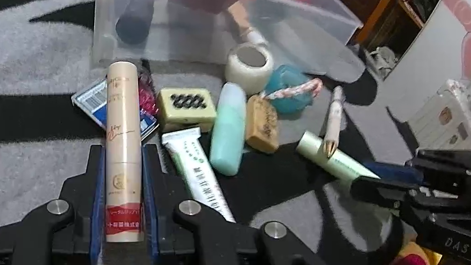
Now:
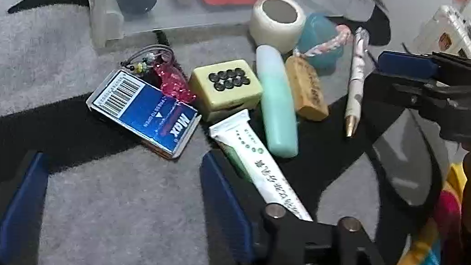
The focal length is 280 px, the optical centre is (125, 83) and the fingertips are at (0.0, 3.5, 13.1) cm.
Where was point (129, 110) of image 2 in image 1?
[101, 109]
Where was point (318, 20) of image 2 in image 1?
[290, 71]
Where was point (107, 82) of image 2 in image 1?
[91, 86]
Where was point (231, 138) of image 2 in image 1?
[178, 146]
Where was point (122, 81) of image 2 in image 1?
[103, 88]
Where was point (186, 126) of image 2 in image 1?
[143, 129]
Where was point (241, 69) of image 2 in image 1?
[201, 96]
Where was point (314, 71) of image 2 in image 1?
[274, 112]
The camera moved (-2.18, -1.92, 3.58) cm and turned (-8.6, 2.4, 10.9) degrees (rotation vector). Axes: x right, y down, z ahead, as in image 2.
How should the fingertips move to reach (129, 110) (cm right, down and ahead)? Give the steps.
Match in image 1: (101, 109)
Lens distortion: small
With the camera's turn undone = (101, 109) rotated by (8.6, -2.4, -10.9) degrees = (91, 72)
Parallax in x = 91 − 129 = -38 px
Pixels from centre = 91 − 125 = -34 px
Depth = (focal length × move right − pixels from centre × move ahead) ÷ parallax = (280 × (-2.18) − (-34) × 3.58) ÷ (-38) = (-610.4 − (-121.72)) ÷ (-38) = -488.68 ÷ (-38) = 12.9 cm
Right of the camera = (x − centre x) × depth ÷ focal length = (129 − 125) × 12.9 ÷ 280 = 0.2 cm
Down from the camera = (y − centre y) × depth ÷ focal length = (110 − 83) × 12.9 ÷ 280 = 1.2 cm
Offset = (right, down, depth) − fingertips = (0.2, 1.2, 12.9) − (0.0, 3.5, 13.1) = (0.2, -2.3, -0.2) cm
Would the fingertips close on that exact spot? no
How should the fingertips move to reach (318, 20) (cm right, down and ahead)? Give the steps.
Match in image 1: (290, 71)
Lens distortion: too large to triangulate
Estimated depth ≈ 16.5 cm
Right of the camera ≈ 14.1 cm
Down from the camera ≈ -4.6 cm
Offset = (right, down, depth) − fingertips = (14.1, -4.6, 16.5) − (0.0, 3.5, 13.1) = (14.1, -8.1, 3.4) cm
Would the fingertips close on that exact spot? no
